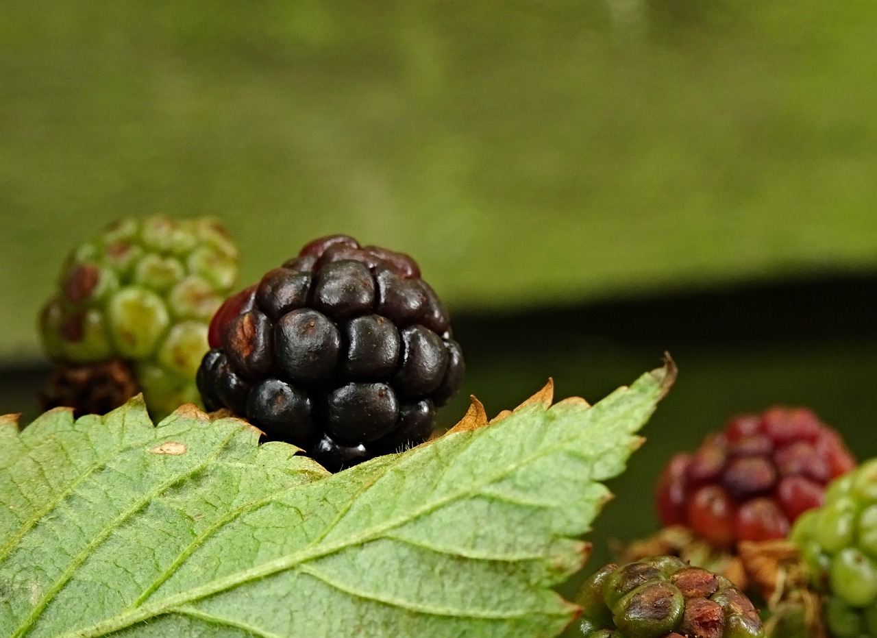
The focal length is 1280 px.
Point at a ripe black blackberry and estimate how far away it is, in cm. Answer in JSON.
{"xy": [334, 353], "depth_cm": 8.2}
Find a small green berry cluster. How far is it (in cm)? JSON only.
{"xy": [143, 302], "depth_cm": 10.4}
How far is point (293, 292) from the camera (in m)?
0.083
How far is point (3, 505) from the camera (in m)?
0.079
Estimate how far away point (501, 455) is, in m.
0.074
